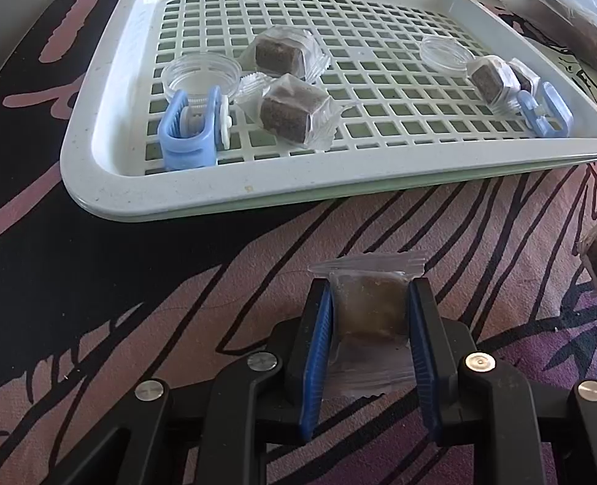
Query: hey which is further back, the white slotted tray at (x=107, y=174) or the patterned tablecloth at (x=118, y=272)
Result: The patterned tablecloth.
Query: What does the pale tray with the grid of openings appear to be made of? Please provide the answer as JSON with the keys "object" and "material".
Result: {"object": "tray", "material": "plastic"}
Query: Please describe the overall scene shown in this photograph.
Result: A gripper with two dark jaws holds a small brown block in a clear wrapper above a surface covered with a dark, pinkish and purple patterned cloth. Beyond it is a pale tray with a grid of openings, holding similar wrapped pieces, light blue clip-like objects and clear round items.
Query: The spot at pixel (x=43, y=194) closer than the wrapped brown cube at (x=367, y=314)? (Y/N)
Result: N.
